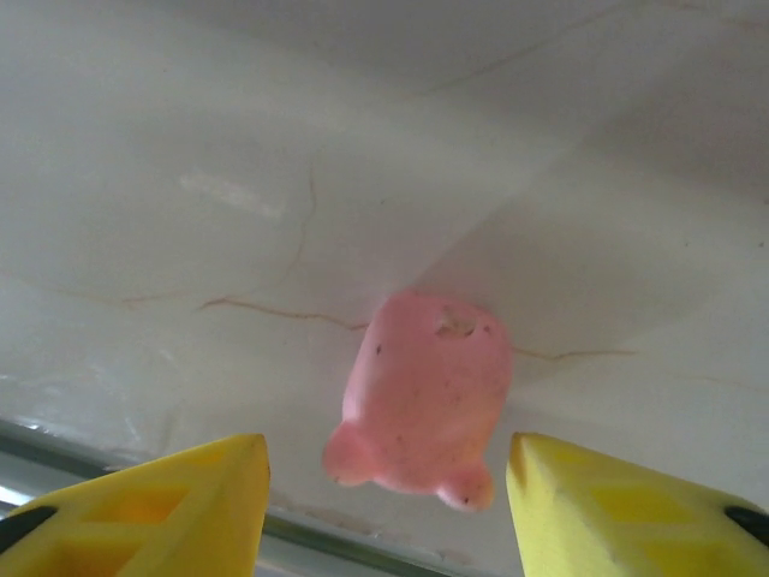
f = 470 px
<question>More than 6 cm wide: is that true of the single pink pig? (Y/N)</question>
<answer>N</answer>
